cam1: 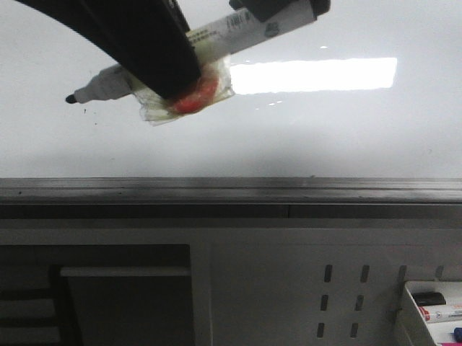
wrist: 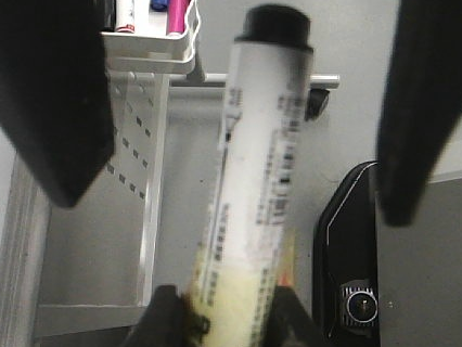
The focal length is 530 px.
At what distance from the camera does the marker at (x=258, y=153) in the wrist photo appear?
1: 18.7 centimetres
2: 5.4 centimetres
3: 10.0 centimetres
3
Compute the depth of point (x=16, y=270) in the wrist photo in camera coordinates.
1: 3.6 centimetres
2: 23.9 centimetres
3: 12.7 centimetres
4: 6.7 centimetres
2
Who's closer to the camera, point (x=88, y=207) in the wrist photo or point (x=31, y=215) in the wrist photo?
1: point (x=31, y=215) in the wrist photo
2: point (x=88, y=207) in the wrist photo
1
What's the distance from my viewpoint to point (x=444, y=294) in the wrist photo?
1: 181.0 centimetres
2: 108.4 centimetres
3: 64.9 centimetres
3
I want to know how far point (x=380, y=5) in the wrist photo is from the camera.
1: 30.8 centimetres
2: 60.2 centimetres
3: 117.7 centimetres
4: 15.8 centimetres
3
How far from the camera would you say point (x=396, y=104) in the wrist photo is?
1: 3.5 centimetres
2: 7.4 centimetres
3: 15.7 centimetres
2
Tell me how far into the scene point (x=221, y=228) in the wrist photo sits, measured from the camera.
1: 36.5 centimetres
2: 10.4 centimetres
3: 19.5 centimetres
2
